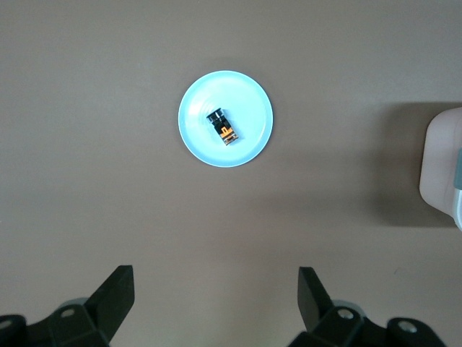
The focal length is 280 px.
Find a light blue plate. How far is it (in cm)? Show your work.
Position in the image: (232, 90)
Edge pixels: (225, 71), (225, 167)
Size in the image = 167 - 71 = 96 px
Physical size ~ 18.5 cm
Distance from the camera = focal length * physical size / size in the image = 280 * 18.5 / 96 = 54.0 cm
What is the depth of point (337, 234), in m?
0.602
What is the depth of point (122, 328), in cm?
65.4
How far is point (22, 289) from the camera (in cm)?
63.9
